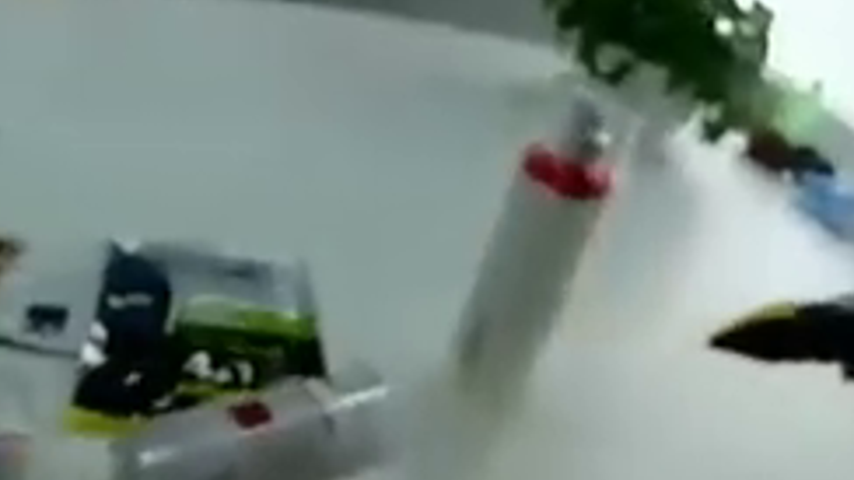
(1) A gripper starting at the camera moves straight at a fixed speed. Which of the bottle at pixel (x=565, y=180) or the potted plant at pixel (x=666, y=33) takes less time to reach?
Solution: the bottle
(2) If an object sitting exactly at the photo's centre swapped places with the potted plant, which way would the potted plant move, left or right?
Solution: left
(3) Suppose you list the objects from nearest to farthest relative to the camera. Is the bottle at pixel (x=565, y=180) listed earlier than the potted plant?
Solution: yes
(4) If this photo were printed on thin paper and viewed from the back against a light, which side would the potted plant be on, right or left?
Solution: left
